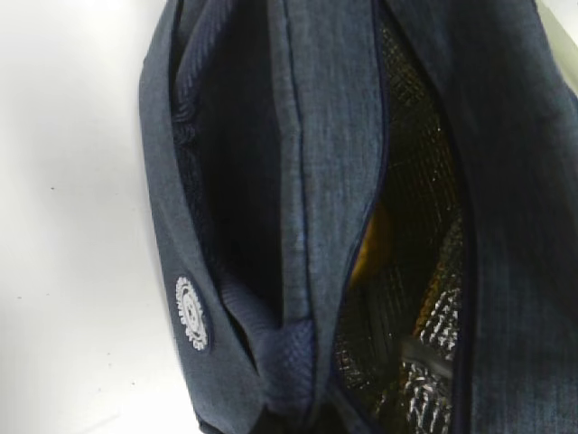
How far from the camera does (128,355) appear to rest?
0.254m

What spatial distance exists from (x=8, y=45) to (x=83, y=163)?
0.287ft

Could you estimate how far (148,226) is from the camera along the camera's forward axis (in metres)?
0.269

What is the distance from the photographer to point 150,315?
0.853 feet

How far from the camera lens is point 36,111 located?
269 mm

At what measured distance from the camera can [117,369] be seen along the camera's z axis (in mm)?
251

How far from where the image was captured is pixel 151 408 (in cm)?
25.0

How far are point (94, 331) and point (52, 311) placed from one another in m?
0.025

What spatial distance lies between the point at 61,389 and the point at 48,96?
17.0cm

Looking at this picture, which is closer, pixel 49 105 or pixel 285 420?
pixel 285 420

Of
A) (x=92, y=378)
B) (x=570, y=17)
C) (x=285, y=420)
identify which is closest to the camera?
(x=285, y=420)

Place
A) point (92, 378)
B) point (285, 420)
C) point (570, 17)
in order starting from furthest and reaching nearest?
point (570, 17) → point (92, 378) → point (285, 420)

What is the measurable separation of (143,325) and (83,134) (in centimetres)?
12.0

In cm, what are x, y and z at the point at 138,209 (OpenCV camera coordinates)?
(-9.1, 0.4, 27.0)

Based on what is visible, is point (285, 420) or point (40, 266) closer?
point (285, 420)

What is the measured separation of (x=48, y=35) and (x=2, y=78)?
38 millimetres

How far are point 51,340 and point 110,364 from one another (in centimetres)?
3.4

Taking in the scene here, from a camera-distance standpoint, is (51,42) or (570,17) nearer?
(51,42)

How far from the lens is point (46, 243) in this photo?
0.256 m

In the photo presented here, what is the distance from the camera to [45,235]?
0.257 m

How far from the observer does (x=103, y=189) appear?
268mm

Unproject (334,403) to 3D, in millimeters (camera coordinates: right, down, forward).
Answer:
(10, 45, 100)

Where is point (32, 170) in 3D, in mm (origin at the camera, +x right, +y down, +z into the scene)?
(-150, -19, 262)
